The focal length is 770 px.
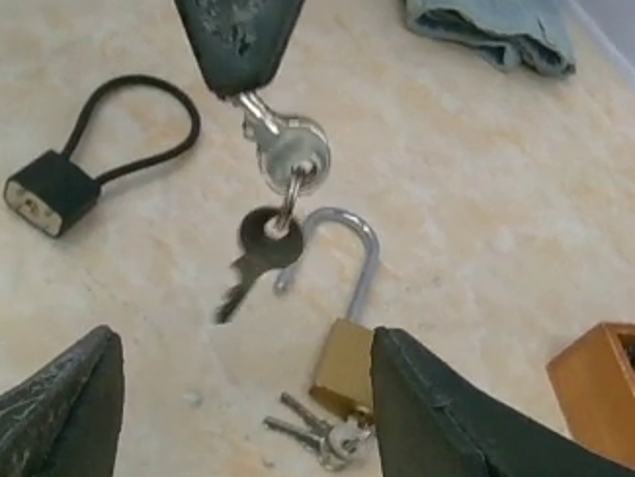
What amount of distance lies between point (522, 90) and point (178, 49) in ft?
0.985

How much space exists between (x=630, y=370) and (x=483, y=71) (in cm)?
31.2

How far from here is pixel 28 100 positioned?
39.9 centimetres

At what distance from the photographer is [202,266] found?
14.98 inches

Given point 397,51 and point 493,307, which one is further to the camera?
point 397,51

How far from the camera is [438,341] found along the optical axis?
1.379 ft

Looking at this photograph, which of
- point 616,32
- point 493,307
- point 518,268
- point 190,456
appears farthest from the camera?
point 616,32

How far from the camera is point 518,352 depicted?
17.40 inches

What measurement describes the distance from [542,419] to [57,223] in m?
0.271

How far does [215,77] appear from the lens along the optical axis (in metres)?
0.149

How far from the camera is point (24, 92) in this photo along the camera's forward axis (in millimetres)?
400

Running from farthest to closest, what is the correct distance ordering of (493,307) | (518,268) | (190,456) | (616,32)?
(616,32), (518,268), (493,307), (190,456)

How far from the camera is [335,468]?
1.116ft

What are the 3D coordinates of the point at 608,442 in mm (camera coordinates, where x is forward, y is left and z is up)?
(396, -148, -104)

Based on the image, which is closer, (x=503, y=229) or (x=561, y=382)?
(x=561, y=382)

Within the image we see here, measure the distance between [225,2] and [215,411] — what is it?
226mm

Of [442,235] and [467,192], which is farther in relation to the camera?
[467,192]

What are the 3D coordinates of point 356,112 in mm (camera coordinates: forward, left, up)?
(519, -26, 85)

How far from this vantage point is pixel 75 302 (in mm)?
337

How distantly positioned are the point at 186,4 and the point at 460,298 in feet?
1.087

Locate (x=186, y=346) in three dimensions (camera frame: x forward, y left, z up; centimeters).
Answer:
(34.8, 6.0, -5.0)

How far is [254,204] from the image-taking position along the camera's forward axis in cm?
42.4

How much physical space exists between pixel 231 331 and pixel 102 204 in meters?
0.091
